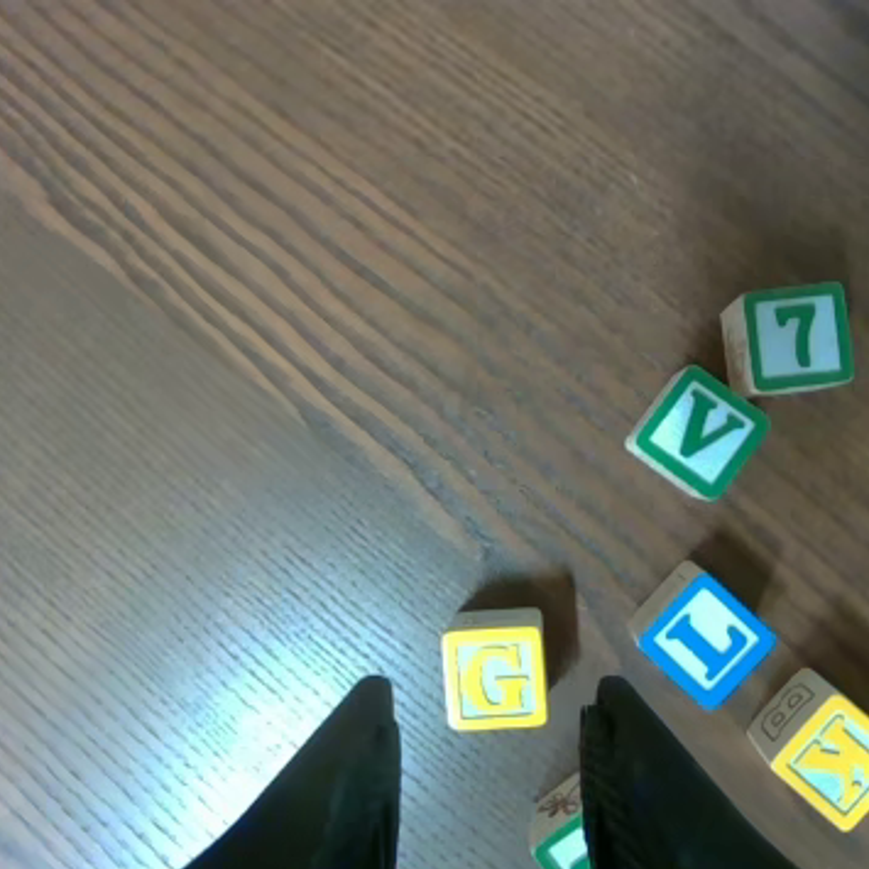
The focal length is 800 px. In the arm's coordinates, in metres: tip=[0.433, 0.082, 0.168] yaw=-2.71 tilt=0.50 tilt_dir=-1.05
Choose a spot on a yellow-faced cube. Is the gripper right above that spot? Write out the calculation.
Yellow-faced cube: at (490, 645)
Going straight down, the gripper lands at: (506, 564)
Error right in the picture ~ -0.004 m
Error up in the picture ~ -0.020 m
Picture right, in the arm's axes = (cos(yaw), sin(yaw)) = (cos(-2.71), sin(-2.71)) = (-0.908, -0.418)
Picture up, in the arm's axes = (-sin(yaw), cos(yaw)) = (0.418, -0.908)
Move = error right * picture right + error up * picture up = -0.004 * (-0.908, -0.418) + (-0.020) * (0.418, -0.908) = (-0.005, 0.020) m
Target = tip + move = (0.433, 0.082) + (-0.005, 0.020) = (0.428, 0.102) m
Length of the move = sqrt((-0.005)**2 + 0.020**2) = 0.021 m
Lined up (within 0.02 m)? 0.021 >= 0.02, so no
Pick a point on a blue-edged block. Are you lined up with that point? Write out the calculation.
Blue-edged block: at (703, 637)
Going straight down, the gripper lands at: (506, 564)
Error right in the picture ~ 0.059 m
Error up in the picture ~ -0.017 m
Picture right, in the arm's axes = (cos(yaw), sin(yaw)) = (cos(-2.71), sin(-2.71)) = (-0.908, -0.418)
Picture up, in the arm's axes = (-sin(yaw), cos(yaw)) = (0.418, -0.908)
Move = error right * picture right + error up * picture up = 0.059 * (-0.908, -0.418) + (-0.017) * (0.418, -0.908) = (-0.061, -0.009) m
Target = tip + move = (0.433, 0.082) + (-0.061, -0.009) = (0.372, 0.073) m
Length of the move = sqrt((-0.061)**2 + (-0.009)**2) = 0.062 m
Lined up (within 0.02 m)? 0.062 >= 0.02, so no
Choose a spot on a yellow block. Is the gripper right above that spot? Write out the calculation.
Yellow block: at (845, 760)
Going straight down, the gripper lands at: (506, 564)
Error right in the picture ~ 0.101 m
Error up in the picture ~ -0.052 m
Picture right, in the arm's axes = (cos(yaw), sin(yaw)) = (cos(-2.71), sin(-2.71)) = (-0.908, -0.418)
Picture up, in the arm's axes = (-sin(yaw), cos(yaw)) = (0.418, -0.908)
Move = error right * picture right + error up * picture up = 0.101 * (-0.908, -0.418) + (-0.052) * (0.418, -0.908) = (-0.113, 0.005) m
Target = tip + move = (0.433, 0.082) + (-0.113, 0.005) = (0.320, 0.087) m
Length of the move = sqrt((-0.113)**2 + 0.005**2) = 0.113 m
Lined up (within 0.02 m)? 0.113 >= 0.02, so no
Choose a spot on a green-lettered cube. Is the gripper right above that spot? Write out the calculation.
Green-lettered cube: at (703, 427)
Going straight down, the gripper lands at: (506, 564)
Error right in the picture ~ 0.059 m
Error up in the picture ~ 0.045 m
Picture right, in the arm's axes = (cos(yaw), sin(yaw)) = (cos(-2.71), sin(-2.71)) = (-0.908, -0.418)
Picture up, in the arm's axes = (-sin(yaw), cos(yaw)) = (0.418, -0.908)
Move = error right * picture right + error up * picture up = 0.059 * (-0.908, -0.418) + 0.045 * (0.418, -0.908) = (-0.035, -0.066) m
Target = tip + move = (0.433, 0.082) + (-0.035, -0.066) = (0.398, 0.016) m
Length of the move = sqrt((-0.035)**2 + (-0.066)**2) = 0.075 m
Lined up (within 0.02 m)? 0.075 >= 0.02, so no
